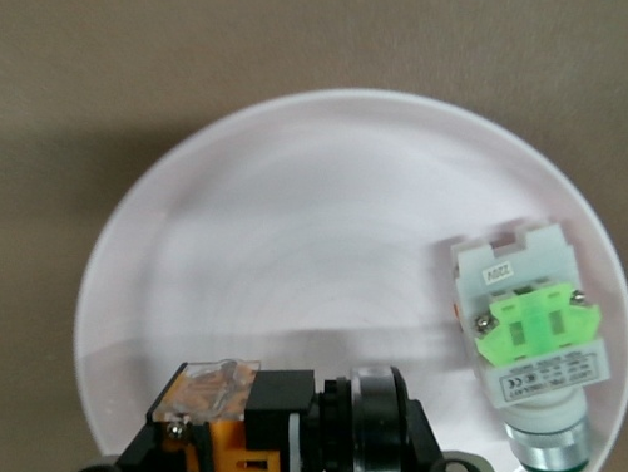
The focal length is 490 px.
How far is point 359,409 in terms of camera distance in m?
0.12

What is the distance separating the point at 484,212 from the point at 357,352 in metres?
0.07

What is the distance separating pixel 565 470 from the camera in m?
0.15

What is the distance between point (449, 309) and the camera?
0.17m

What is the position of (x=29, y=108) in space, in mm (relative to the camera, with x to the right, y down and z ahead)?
(-95, -43, 163)

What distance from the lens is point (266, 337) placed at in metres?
0.17

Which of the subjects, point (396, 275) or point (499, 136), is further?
point (396, 275)

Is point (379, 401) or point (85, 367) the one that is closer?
point (379, 401)

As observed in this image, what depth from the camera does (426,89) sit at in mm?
155

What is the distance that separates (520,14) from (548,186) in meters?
0.05

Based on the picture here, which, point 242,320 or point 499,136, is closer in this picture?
point 499,136

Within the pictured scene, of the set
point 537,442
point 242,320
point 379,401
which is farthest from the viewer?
point 242,320

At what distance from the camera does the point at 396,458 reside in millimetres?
119

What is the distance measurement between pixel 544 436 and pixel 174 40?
0.561 feet

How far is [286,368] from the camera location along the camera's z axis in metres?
0.18

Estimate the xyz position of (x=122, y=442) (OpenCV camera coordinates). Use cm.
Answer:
(-6.9, 7.5, 17.4)

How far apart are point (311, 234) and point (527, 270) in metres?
0.07

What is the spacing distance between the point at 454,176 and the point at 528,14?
54 mm

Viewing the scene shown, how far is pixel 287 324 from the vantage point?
0.568 ft

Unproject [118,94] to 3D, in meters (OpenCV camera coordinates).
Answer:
(-0.064, -0.047, 0.161)

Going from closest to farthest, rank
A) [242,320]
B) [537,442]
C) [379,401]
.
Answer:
[379,401] → [537,442] → [242,320]

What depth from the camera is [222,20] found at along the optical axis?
0.504ft

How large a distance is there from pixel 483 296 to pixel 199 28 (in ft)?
0.40
